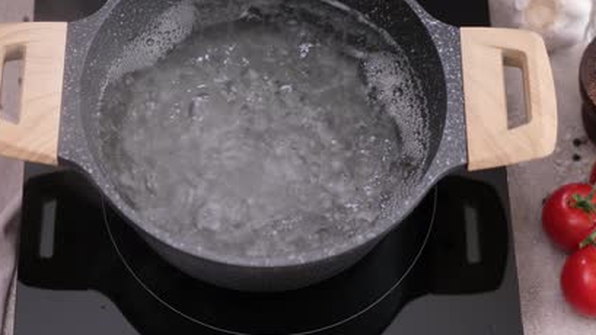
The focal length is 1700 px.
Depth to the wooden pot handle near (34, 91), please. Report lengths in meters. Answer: 0.873 m
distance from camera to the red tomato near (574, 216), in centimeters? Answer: 96.3 cm
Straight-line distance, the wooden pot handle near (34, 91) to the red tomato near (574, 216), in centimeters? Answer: 31.4 cm
